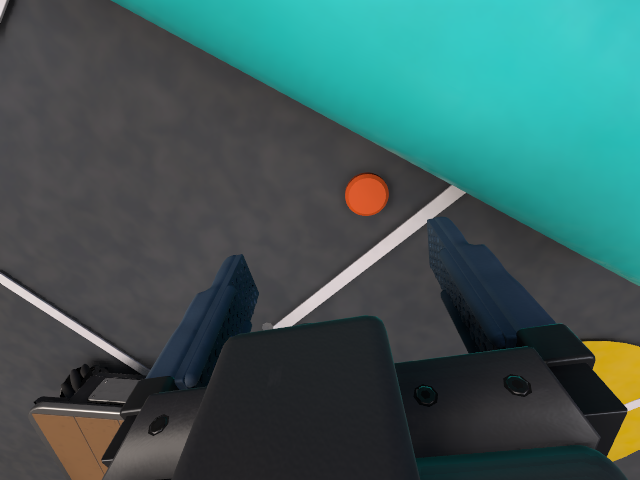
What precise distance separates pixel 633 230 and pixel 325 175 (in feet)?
1.185

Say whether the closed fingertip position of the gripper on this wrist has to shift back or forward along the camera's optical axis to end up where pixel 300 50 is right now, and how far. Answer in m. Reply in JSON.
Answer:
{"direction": "forward", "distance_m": 0.063}

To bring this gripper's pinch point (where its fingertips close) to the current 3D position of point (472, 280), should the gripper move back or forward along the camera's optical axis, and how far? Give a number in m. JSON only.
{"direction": "back", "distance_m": 0.057}

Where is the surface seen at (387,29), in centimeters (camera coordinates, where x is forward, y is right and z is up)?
(19.2, 4.4, 13.6)

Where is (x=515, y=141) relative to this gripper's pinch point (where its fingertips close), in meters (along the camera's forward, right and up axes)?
(0.067, 0.139, 0.085)

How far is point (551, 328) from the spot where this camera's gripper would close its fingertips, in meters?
0.097

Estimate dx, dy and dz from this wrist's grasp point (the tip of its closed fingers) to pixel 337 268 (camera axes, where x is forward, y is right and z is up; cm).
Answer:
(39.9, 2.4, -4.3)

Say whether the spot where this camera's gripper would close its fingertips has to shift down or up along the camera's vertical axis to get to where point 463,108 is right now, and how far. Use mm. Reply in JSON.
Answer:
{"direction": "up", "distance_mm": 106}

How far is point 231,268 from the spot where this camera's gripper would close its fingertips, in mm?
54

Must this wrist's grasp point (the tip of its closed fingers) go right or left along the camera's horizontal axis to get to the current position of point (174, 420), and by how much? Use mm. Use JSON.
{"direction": "left", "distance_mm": 43}

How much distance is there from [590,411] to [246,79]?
0.489 meters

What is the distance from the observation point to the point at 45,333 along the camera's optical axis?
0.686 meters

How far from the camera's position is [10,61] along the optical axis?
0.446 m

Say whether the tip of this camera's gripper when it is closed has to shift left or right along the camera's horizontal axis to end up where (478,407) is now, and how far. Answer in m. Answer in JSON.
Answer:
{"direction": "right", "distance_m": 0.022}

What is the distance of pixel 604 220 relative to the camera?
0.850 feet

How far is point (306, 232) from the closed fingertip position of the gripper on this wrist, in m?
0.375

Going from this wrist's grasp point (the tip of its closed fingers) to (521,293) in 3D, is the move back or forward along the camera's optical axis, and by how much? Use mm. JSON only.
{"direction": "back", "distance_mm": 67}

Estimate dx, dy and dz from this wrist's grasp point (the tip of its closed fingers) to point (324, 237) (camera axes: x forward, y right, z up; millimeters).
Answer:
(374, -1, 15)

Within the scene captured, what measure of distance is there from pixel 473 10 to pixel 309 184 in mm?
338

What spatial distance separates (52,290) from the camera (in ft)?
2.066
